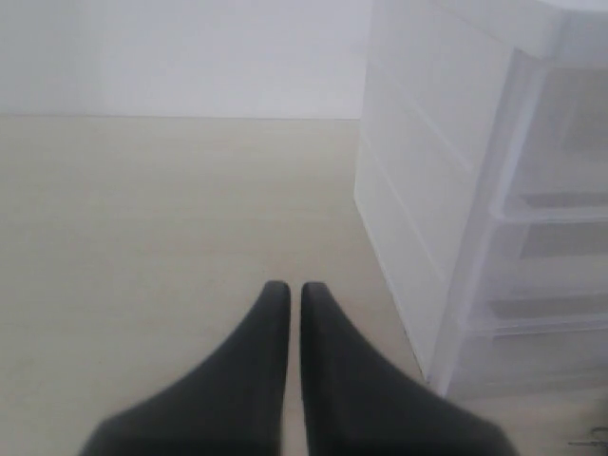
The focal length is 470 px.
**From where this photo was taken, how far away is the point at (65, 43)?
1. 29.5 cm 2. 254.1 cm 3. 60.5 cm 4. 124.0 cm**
3

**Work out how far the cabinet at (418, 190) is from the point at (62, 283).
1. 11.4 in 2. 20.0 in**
1

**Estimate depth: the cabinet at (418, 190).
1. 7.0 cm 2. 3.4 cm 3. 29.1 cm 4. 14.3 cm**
3

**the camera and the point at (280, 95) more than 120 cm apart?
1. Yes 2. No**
2

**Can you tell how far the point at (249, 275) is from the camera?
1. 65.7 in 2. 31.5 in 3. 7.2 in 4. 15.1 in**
4

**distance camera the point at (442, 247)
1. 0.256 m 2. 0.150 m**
1

